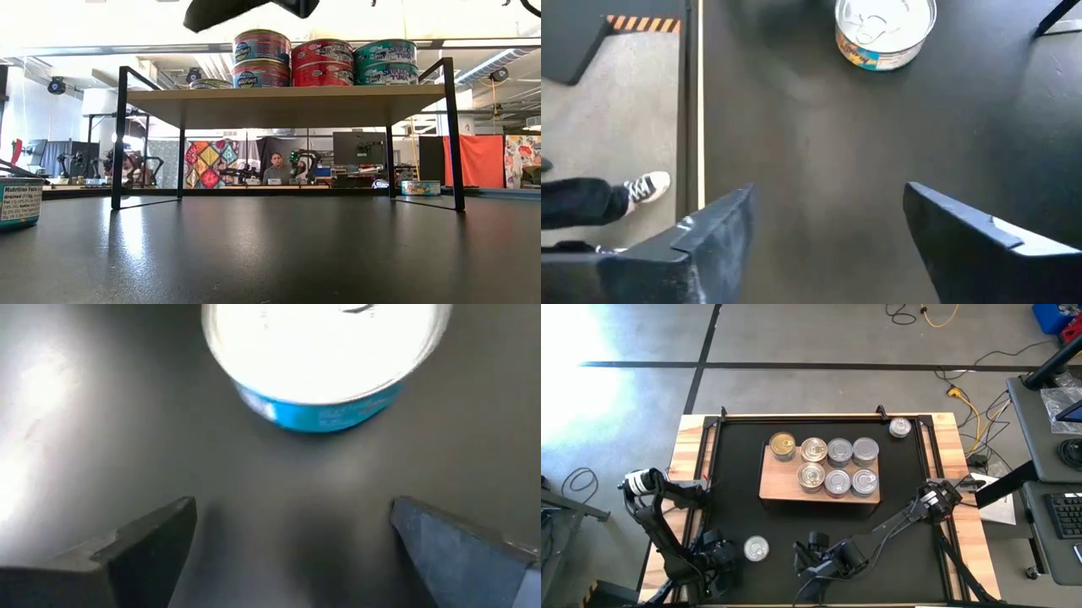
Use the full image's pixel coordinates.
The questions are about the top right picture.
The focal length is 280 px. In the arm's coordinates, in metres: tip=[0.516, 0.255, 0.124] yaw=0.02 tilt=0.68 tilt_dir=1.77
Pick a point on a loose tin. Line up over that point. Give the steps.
Loose tin: at (885, 34)
Spot straight below the gripper: (846, 220)
Gap right in the picture ≈ 0.041 m
Gap up in the picture ≈ 0.158 m
Picture right, in the arm's axes = (cos(yaw), sin(yaw)) = (cos(0.02), sin(0.02)) = (1.000, 0.020)
Picture up, in the arm's axes = (-sin(yaw), cos(yaw)) = (-0.020, 1.000)
Move = gap right × picture right + gap up × picture up = 0.041 × (1.000, 0.020) + 0.158 × (-0.020, 1.000) = (0.038, 0.159) m
Goal = tip + move = (0.516, 0.255) + (0.038, 0.159) = (0.554, 0.414) m
Distance to move = √(0.038² + 0.159²) = 0.163 m
Lined up before moving (within 0.02 m)? 0.163 ≥ 0.02, so no
